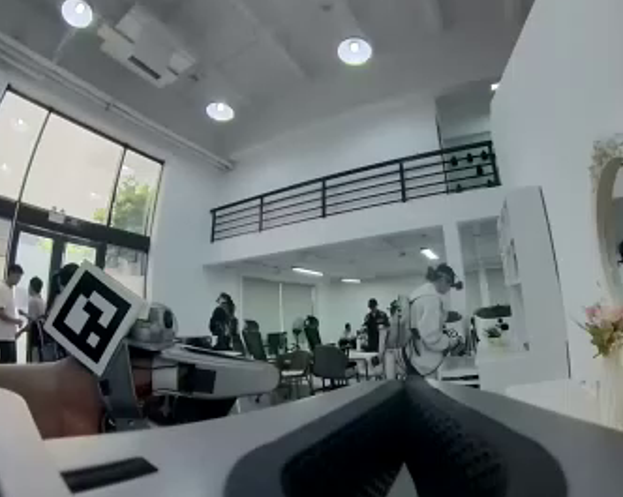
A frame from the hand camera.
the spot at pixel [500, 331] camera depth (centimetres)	186
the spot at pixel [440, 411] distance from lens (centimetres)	7
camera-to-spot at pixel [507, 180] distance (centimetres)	275
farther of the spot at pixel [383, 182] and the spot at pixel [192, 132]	spot at pixel [192, 132]
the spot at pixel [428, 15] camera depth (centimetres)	365
